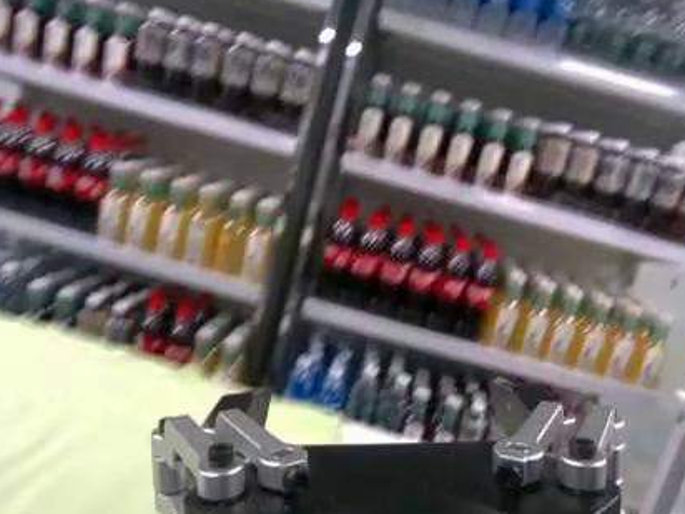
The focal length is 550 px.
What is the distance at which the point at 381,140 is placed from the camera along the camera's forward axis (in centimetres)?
113.7

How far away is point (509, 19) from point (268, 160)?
1.891 feet

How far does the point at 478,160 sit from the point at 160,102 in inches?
25.78

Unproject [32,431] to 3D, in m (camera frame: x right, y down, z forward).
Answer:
(-0.210, 0.118, 0.374)

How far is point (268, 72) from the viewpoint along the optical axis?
1.114 m

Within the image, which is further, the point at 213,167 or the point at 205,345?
the point at 213,167

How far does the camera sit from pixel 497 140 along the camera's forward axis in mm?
1086

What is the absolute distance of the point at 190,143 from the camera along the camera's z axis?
1.220 m

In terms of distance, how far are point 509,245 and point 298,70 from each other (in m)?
0.598

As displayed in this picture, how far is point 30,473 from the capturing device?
0.338 metres

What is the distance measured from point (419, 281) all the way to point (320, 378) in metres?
0.280

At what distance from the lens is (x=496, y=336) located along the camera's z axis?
111.0 cm

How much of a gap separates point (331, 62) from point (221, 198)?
35.3cm

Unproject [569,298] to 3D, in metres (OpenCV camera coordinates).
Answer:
(0.475, 0.087, 1.113)

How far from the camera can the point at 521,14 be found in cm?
106.8

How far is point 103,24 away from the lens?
1.132 metres

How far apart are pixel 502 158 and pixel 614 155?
0.738ft

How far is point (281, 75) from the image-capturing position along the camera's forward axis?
1.120m

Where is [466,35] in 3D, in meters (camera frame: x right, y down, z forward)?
(0.245, -0.436, 1.072)
